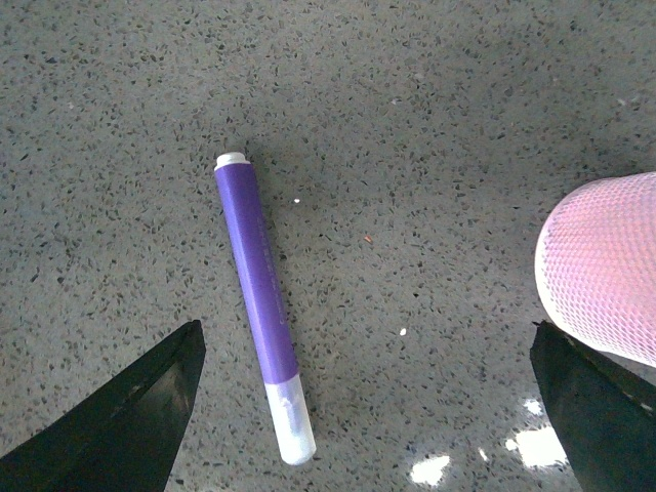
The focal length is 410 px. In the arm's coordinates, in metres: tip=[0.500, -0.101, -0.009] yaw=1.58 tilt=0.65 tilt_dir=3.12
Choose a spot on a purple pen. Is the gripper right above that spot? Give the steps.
Purple pen: at (233, 171)
Where the gripper would land: (339, 322)
Error right in the picture ~ -0.046 m
Error up in the picture ~ 0.060 m
Picture right, in the arm's axes = (cos(yaw), sin(yaw)) = (cos(1.58), sin(1.58)) = (-0.009, 1.000)
Picture up, in the arm's axes = (-sin(yaw), cos(yaw)) = (-1.000, -0.009)
Move = error right * picture right + error up * picture up = -0.046 * (-0.009, 1.000) + 0.060 * (-1.000, -0.009) = (-0.060, -0.047) m
Goal = tip + move = (0.500, -0.101) + (-0.060, -0.047) = (0.440, -0.148) m
Length of the move = sqrt((-0.060)**2 + (-0.047)**2) = 0.076 m
Lined up (within 0.02 m)? 0.076 >= 0.02, so no
